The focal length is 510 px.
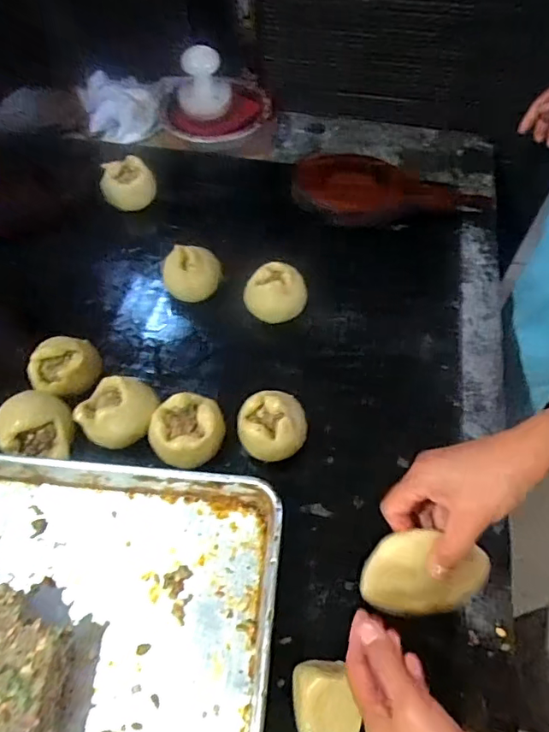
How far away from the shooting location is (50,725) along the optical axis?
0.429m

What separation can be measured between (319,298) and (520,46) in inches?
22.72

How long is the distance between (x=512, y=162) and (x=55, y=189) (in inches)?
33.99

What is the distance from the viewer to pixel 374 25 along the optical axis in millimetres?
848

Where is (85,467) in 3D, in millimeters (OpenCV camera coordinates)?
(-190, 102, 519)

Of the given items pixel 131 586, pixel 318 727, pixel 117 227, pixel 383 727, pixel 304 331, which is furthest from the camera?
pixel 117 227

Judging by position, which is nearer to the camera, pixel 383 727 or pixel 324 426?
pixel 383 727

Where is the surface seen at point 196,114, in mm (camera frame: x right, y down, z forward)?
(-127, -407, 831)

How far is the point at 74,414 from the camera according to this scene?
0.555m

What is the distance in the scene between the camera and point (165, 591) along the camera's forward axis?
1.632 feet

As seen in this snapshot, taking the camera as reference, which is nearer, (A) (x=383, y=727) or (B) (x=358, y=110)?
(A) (x=383, y=727)

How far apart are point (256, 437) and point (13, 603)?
0.871ft

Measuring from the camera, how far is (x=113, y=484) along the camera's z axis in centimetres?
53.8

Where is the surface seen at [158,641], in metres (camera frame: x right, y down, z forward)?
(-0.107, 0.255, 0.476)

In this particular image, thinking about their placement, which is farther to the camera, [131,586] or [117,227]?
[117,227]

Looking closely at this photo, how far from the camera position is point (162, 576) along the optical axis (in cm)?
50.4

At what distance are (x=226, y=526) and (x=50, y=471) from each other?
0.191 metres

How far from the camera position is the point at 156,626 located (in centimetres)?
48.2

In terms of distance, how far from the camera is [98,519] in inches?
21.13

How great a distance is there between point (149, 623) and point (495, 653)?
32.9 centimetres

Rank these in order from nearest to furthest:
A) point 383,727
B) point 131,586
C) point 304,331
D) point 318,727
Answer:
1. point 383,727
2. point 318,727
3. point 131,586
4. point 304,331

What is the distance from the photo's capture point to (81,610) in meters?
0.489

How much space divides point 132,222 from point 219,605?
21.71 inches
